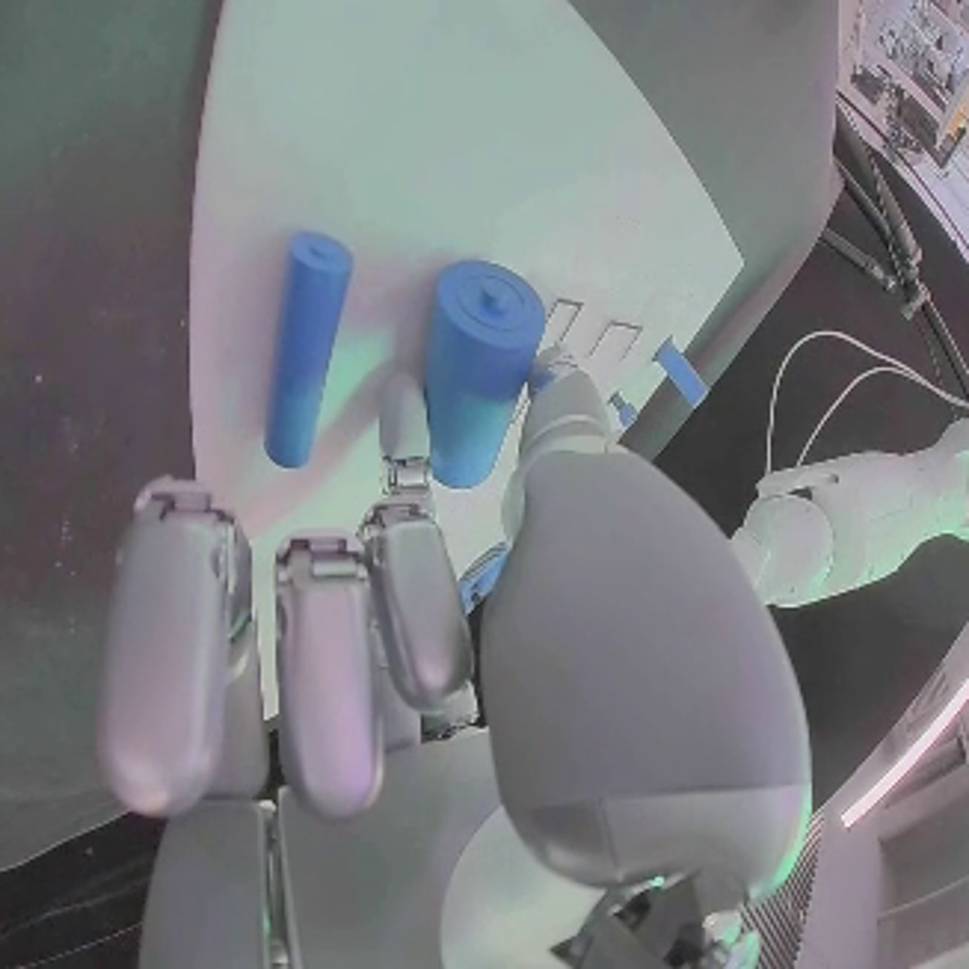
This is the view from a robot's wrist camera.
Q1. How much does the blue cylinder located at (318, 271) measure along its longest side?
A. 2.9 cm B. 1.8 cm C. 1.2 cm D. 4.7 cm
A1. D

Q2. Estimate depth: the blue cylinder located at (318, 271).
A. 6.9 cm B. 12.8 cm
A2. A

